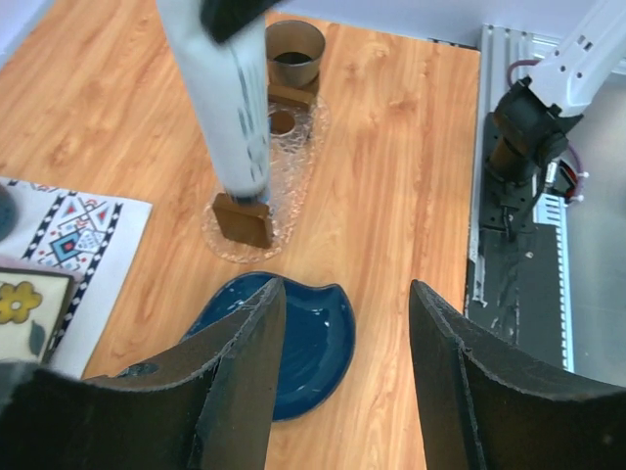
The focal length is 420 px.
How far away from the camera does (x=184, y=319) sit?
0.489 metres

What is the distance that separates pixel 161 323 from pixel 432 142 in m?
0.432

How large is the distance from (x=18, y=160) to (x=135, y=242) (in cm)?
21.0

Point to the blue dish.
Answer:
(315, 343)

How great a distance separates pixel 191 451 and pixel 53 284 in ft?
1.642

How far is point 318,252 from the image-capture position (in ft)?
1.727

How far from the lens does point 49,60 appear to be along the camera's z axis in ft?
2.197

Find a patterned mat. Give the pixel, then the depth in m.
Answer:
(90, 235), 0.535 m

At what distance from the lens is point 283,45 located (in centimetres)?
57.0

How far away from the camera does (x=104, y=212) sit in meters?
0.548

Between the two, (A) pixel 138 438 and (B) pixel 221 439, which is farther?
(B) pixel 221 439

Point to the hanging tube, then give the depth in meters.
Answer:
(221, 108), 0.196 meters

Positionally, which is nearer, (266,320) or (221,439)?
(221,439)

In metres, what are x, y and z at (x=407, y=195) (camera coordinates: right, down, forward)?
(0.129, -0.053, 0.564)

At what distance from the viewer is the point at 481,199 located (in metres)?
0.555

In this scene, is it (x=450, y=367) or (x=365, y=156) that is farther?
(x=365, y=156)

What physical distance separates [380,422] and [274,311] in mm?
372

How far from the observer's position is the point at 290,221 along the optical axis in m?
0.544

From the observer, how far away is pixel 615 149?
598 mm

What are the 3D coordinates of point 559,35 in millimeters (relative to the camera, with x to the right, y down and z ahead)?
(438, -353, 709)
